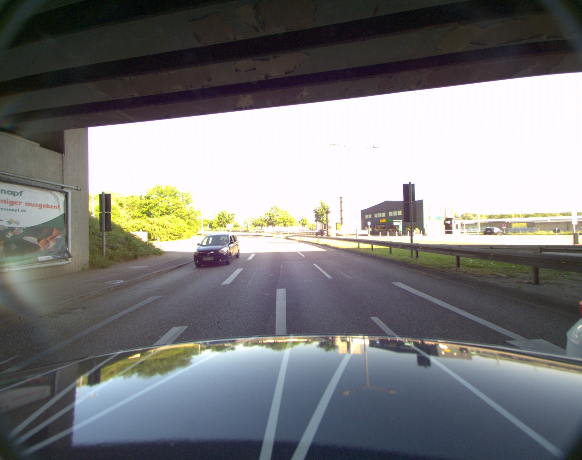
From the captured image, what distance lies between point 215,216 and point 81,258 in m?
58.2

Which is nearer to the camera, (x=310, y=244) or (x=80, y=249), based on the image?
(x=80, y=249)

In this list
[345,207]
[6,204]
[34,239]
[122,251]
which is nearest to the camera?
[6,204]

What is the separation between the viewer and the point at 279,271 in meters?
8.65

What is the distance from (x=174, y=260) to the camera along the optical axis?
12886mm

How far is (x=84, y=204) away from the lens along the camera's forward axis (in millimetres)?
8311

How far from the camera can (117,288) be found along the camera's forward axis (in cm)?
637

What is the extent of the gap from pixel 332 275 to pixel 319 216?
4928 centimetres

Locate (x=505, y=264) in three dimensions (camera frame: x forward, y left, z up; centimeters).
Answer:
(494, -515, -78)

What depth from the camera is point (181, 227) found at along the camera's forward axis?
4591 centimetres

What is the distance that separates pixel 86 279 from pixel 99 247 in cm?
431

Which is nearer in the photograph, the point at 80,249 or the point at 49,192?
the point at 49,192

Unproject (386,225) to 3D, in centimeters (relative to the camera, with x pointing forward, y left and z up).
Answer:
(4932, -2290, 171)

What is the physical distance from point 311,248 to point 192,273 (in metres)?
11.5

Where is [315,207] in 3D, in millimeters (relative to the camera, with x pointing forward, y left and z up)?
(55133, -6351, 6585)

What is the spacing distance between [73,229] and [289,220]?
4385cm

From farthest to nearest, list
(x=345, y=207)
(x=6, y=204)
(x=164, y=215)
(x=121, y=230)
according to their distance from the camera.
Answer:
(x=164, y=215)
(x=345, y=207)
(x=121, y=230)
(x=6, y=204)

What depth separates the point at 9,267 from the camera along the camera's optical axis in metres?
6.01

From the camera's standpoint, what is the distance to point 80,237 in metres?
8.11

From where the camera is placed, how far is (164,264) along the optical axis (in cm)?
1080

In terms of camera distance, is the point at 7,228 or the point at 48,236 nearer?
the point at 7,228

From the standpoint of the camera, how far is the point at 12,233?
6.10 meters

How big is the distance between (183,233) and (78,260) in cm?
4142
